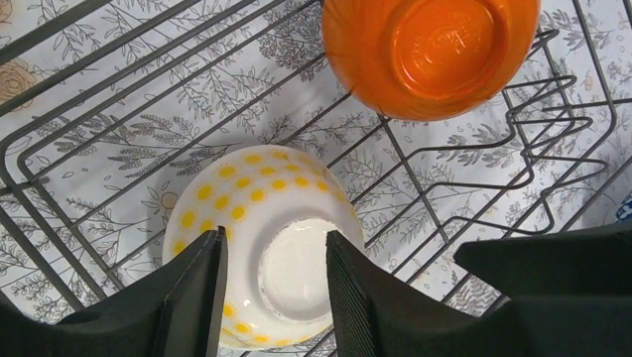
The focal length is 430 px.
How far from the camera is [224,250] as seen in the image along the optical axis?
0.435 feet

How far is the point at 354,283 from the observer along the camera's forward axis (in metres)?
0.094

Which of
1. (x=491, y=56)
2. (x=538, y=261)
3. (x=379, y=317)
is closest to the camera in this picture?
(x=379, y=317)

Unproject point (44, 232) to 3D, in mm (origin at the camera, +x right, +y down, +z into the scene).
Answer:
(-147, 29, 218)

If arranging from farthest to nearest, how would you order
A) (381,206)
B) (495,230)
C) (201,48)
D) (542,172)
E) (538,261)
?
(542,172) > (495,230) > (381,206) > (201,48) > (538,261)

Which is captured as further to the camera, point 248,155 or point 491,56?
point 248,155

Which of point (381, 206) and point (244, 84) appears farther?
point (381, 206)

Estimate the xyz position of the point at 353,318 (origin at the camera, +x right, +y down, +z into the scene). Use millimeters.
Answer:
(8, 30, 91)

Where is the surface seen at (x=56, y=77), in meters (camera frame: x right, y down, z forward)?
(-0.140, -0.054, 0.217)

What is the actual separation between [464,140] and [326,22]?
17.9 centimetres

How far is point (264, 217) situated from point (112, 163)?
100 mm

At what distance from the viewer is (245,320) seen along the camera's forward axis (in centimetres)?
20.1

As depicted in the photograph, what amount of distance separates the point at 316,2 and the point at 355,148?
10.3 cm

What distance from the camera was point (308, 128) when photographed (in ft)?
0.952

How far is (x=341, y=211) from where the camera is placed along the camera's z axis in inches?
8.75

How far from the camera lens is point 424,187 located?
34.1cm

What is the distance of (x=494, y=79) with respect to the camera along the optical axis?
21.0cm

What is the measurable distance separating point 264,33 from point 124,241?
14.7cm

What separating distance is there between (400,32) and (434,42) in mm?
17

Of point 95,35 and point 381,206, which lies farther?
point 381,206

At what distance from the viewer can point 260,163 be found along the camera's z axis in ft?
0.735

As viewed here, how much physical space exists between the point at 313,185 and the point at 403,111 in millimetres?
61

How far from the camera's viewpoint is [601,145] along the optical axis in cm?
44.5
